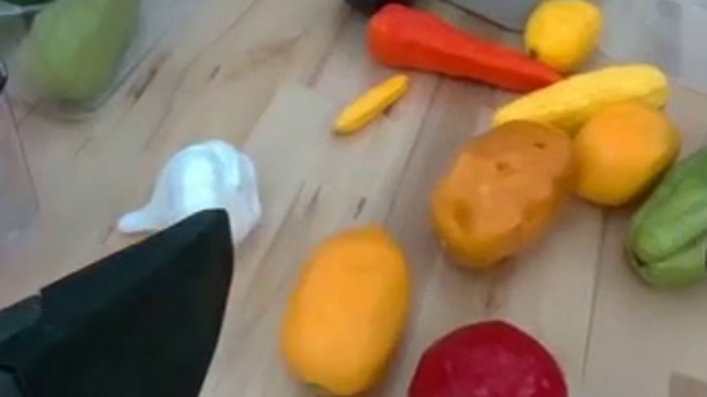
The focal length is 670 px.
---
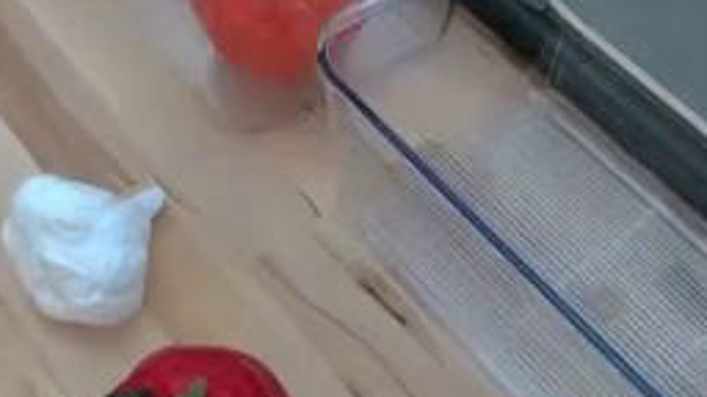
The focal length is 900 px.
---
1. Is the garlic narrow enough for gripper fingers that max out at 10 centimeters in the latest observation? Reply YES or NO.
YES
